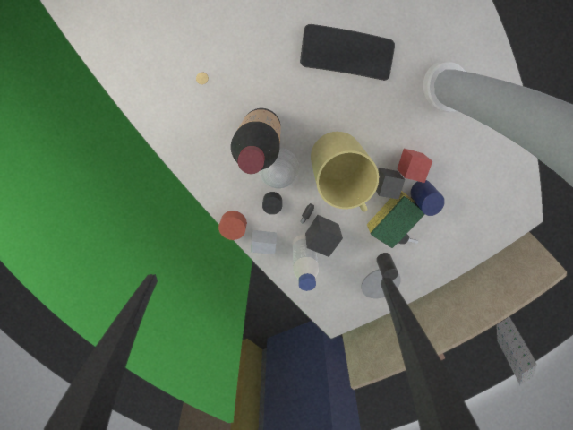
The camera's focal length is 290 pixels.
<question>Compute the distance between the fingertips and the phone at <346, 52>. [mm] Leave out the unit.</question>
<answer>408</answer>
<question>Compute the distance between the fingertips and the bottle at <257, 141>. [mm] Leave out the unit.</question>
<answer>248</answer>
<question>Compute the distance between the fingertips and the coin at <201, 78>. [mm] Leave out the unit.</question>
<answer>412</answer>
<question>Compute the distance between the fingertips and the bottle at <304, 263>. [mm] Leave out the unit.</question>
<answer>393</answer>
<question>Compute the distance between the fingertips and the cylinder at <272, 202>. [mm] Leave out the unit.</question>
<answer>402</answer>
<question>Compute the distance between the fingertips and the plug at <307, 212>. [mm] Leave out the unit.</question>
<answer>422</answer>
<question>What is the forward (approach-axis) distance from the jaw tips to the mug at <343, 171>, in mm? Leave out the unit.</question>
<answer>386</answer>
